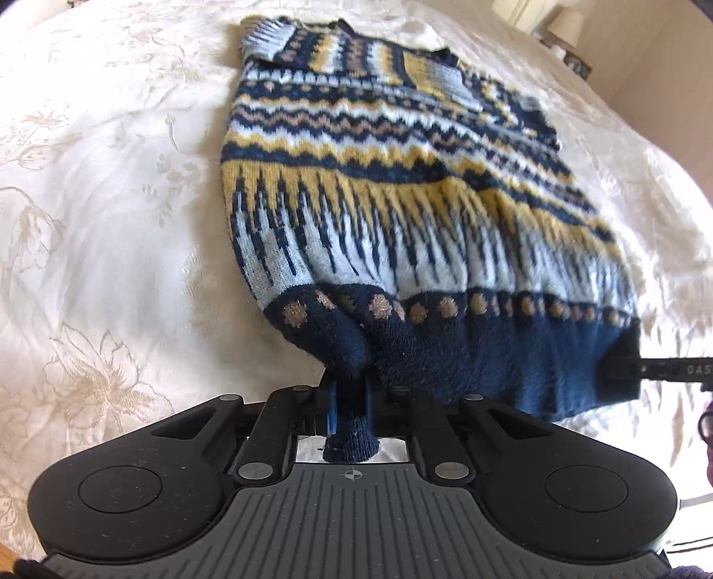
Between the point at x=137, y=99 and the point at x=145, y=373, the one closer to the camera is the point at x=145, y=373.
The camera is separated from the point at x=98, y=304 by 113 mm.
In this image, the depth of the point at x=592, y=343 is roughly 189 mm.
